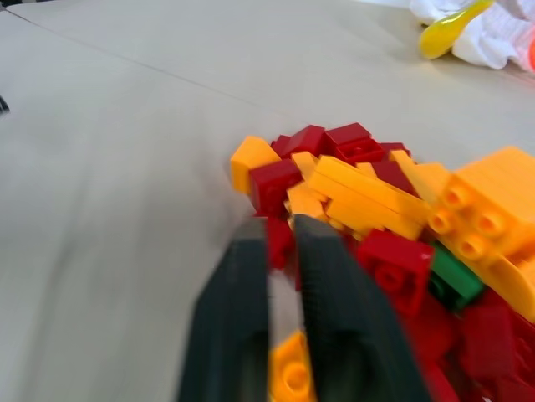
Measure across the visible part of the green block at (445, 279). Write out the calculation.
True size: about 1.8 cm
Opposite edges: (432, 293), (461, 263)
Size in pixels = sqrt((461 - 432)^2 + (293 - 263)^2) = 42 px
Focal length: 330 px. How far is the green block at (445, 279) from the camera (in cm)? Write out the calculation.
Distance = focal length * true size / size in pixels = 330 * 1.8 / 42 = 14.1 cm
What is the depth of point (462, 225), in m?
0.129
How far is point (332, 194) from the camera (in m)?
0.163
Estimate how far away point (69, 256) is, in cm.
18.2
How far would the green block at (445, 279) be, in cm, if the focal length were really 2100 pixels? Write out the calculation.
Distance = focal length * true size / size in pixels = 2100 * 1.8 / 42 = 90.0 cm
